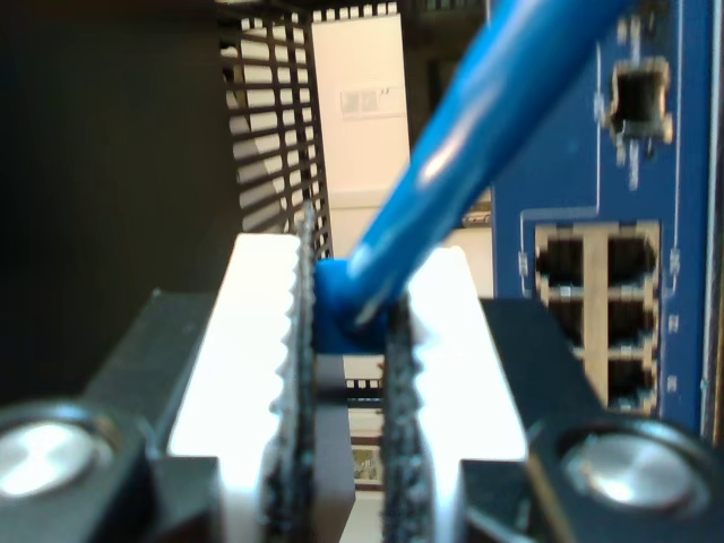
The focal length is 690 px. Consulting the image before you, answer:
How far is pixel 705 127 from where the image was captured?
0.451 ft

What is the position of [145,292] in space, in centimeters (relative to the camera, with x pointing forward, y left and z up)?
(30.8, 10.0, -1.0)

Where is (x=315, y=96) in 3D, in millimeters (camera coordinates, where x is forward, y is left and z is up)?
(542, 43, 135)

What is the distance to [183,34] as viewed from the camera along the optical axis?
332mm

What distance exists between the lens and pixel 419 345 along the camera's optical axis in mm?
85

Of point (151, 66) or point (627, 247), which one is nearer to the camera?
point (627, 247)

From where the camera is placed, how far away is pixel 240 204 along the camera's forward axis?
397mm

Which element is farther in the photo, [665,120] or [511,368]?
[665,120]

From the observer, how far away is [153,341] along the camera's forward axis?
0.276 ft

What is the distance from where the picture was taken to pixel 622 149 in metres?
0.143

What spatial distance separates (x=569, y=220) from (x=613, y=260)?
13mm

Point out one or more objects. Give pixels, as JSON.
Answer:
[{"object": "cable", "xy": [475, 148]}]

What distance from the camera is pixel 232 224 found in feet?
1.270

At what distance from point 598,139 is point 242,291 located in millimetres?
86

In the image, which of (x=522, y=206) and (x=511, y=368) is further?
(x=522, y=206)

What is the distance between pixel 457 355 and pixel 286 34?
469 mm

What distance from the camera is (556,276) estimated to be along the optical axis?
0.510ft

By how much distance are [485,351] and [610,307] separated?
80mm
